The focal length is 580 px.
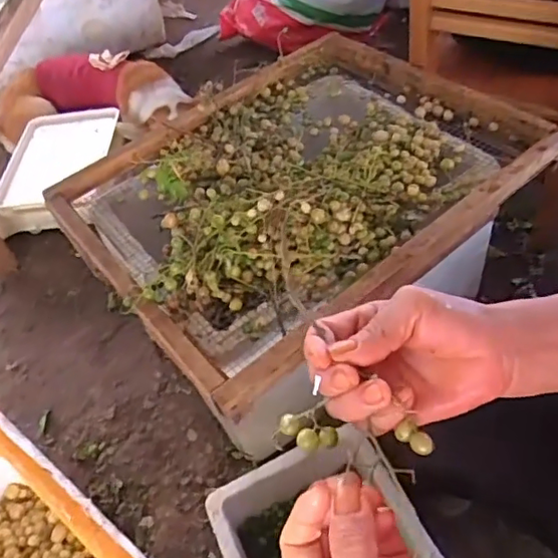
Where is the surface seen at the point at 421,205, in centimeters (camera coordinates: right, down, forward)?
(18.1, -9.4, 74.6)

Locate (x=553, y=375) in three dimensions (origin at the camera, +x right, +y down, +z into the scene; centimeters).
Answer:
(15.5, 5.5, 33.6)

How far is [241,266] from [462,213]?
0.896 feet

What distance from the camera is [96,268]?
29.66 inches

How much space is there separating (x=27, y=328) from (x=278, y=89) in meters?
0.64

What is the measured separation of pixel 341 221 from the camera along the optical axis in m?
0.72

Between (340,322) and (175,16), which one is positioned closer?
(340,322)

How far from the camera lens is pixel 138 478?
890mm

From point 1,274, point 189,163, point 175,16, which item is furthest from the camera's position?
point 175,16

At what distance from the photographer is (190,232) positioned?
76.7cm

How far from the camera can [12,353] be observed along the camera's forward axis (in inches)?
41.87

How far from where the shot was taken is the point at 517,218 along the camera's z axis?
1.10 metres

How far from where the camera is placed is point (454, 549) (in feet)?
2.52

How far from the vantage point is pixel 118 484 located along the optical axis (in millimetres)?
887

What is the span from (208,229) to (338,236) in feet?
0.52

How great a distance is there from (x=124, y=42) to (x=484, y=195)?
129.6cm

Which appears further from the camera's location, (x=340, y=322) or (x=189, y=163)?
(x=189, y=163)

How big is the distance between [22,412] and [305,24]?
110.8 cm

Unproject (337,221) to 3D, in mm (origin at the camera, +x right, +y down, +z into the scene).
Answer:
(72, -71, 718)

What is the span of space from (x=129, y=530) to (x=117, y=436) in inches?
6.02

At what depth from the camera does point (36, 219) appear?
1224 millimetres

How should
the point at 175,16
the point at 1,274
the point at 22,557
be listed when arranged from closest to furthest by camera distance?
the point at 22,557, the point at 1,274, the point at 175,16

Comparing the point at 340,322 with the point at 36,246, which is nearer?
the point at 340,322
